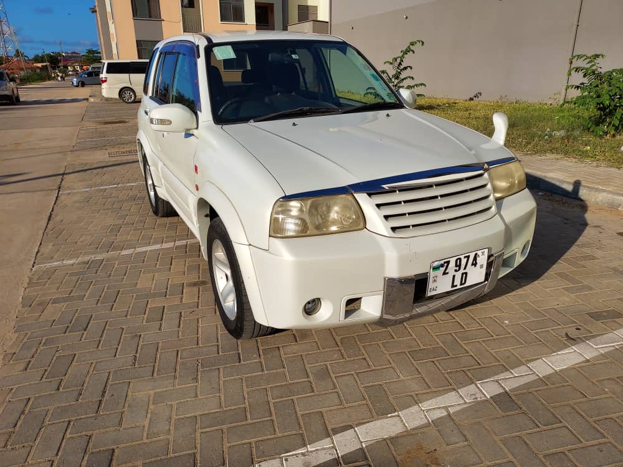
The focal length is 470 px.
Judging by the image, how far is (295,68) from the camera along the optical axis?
12.5ft

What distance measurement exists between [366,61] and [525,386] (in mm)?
3005

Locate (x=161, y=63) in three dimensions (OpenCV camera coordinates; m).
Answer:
(-1.54, -1.75, 4.80)

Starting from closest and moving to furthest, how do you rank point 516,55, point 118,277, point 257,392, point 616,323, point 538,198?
1. point 257,392
2. point 616,323
3. point 118,277
4. point 538,198
5. point 516,55

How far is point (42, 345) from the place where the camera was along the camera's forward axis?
10.3ft

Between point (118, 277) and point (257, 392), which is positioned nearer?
point (257, 392)

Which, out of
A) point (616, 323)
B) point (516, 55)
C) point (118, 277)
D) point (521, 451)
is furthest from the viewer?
point (516, 55)

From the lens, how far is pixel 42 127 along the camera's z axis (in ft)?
48.5

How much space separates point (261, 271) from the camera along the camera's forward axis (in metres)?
2.47

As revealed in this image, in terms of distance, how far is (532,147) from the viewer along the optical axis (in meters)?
8.18

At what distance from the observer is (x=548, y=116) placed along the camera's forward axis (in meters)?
11.3

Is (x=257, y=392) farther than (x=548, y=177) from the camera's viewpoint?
No

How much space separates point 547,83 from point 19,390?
15846mm

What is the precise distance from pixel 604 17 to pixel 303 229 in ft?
46.3

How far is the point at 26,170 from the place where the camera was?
344 inches

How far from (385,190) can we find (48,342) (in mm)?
2491

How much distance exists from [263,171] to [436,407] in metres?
1.57

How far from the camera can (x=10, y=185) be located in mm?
7609

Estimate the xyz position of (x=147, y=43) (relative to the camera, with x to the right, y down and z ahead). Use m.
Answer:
(-10.87, -12.65, 31.02)

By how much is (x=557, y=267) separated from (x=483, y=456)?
2.42 meters

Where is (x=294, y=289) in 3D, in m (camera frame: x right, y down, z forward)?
(-0.08, 0.28, 2.38)

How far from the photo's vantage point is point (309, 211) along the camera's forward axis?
2410 millimetres

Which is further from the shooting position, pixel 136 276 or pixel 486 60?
pixel 486 60
